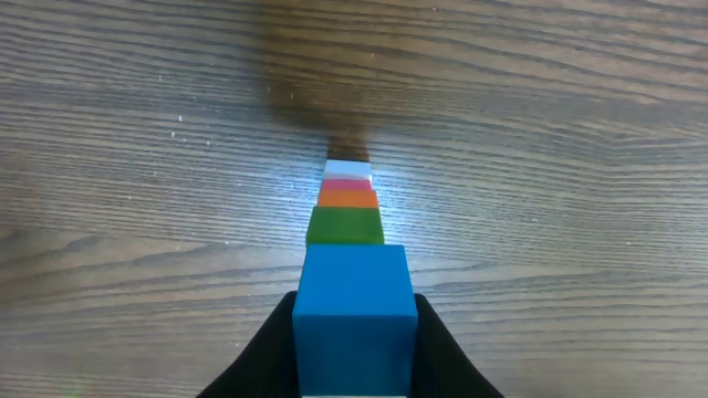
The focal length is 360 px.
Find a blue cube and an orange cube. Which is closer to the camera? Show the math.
Blue cube: at (355, 313), depth ≈ 7.8 cm
Orange cube: at (335, 198), depth ≈ 15.6 cm
Depths: 7.8 < 15.6
Answer: blue cube
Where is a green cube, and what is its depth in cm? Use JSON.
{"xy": [347, 231], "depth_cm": 12.9}
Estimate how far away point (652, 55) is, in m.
0.198
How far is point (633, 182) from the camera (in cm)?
22.2
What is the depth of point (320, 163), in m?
0.217
